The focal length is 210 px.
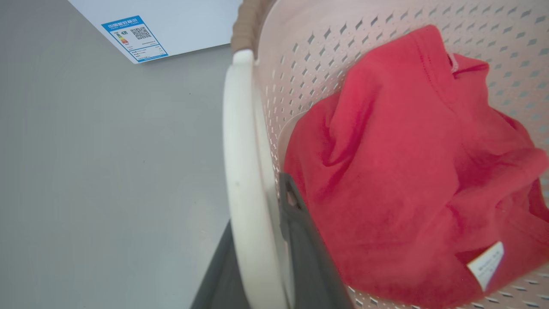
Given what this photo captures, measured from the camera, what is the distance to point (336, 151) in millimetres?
182

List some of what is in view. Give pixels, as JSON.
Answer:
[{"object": "red garment", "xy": [407, 171]}, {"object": "basket", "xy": [386, 25]}]
